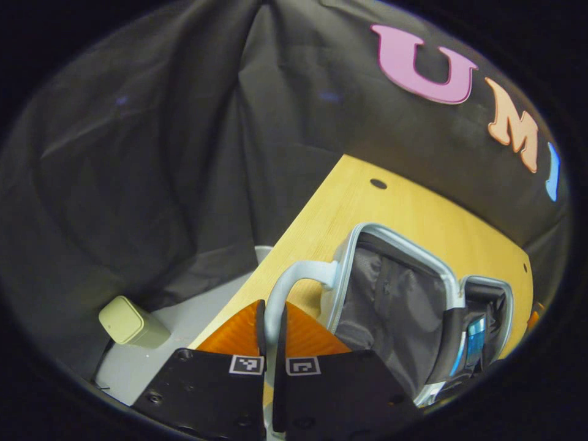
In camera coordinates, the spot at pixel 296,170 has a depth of 726 mm.
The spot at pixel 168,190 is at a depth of 465 mm.
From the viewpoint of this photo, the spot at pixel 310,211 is 405 mm away.
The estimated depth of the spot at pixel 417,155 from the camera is 501 mm.
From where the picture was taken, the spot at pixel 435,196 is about 538 mm away.
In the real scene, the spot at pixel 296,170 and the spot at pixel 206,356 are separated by 727 mm, point to point.
